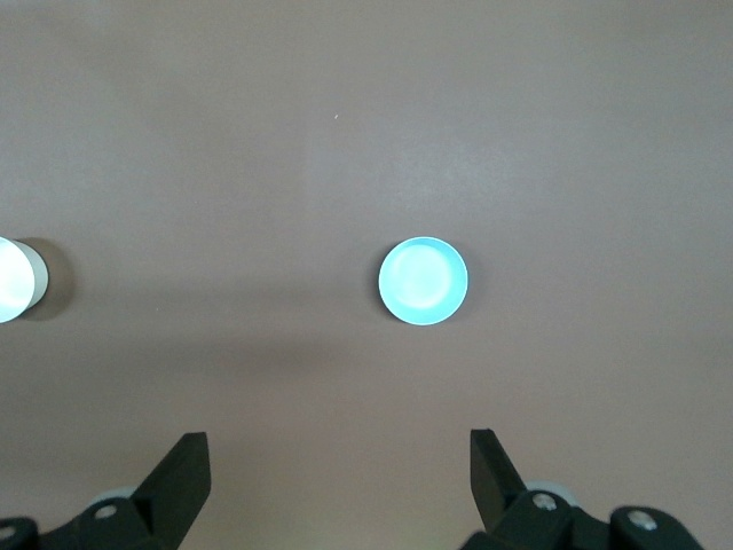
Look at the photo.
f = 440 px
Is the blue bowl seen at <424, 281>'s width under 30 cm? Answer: yep
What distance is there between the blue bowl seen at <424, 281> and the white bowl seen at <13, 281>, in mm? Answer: 563 mm
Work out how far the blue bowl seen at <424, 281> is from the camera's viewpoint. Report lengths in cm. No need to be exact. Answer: 64 cm
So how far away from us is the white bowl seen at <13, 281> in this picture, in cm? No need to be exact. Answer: 60 cm
